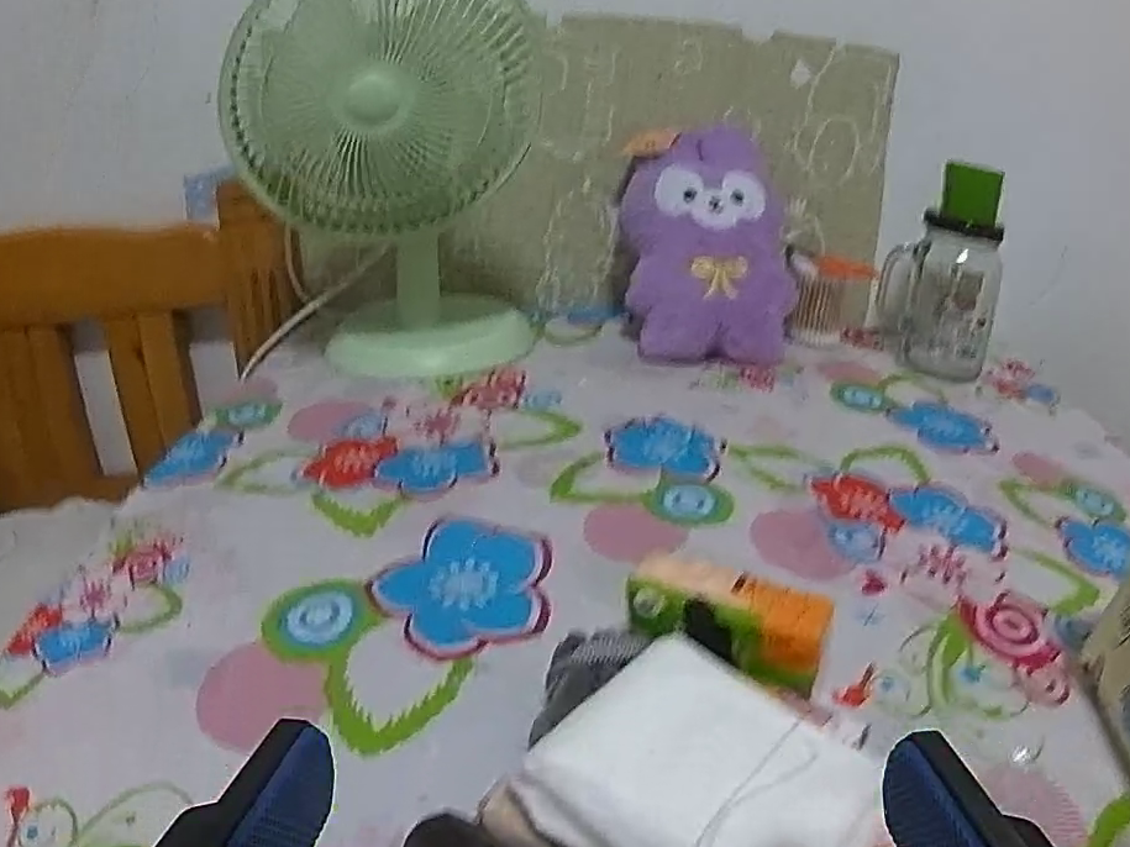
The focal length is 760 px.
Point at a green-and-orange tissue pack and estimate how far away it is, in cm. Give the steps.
Pixel: (732, 610)
Opposite edges: (626, 589), (823, 649)
Size in the image = sqrt((823 - 626)**2 + (649 - 589)**2) = 206 px
Actual size ~ 7.3 cm
Distance from the camera = focal length * actual size / size in the image = 760 * 7.3 / 206 = 26.9 cm
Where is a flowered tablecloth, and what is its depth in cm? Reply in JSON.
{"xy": [473, 573], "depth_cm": 35.2}
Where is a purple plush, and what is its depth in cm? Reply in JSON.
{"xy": [708, 252], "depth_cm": 57.2}
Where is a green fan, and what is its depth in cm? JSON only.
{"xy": [387, 129], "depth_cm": 41.7}
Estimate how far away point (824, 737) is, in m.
0.203
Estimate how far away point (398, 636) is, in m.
0.313
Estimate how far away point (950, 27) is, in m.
0.565
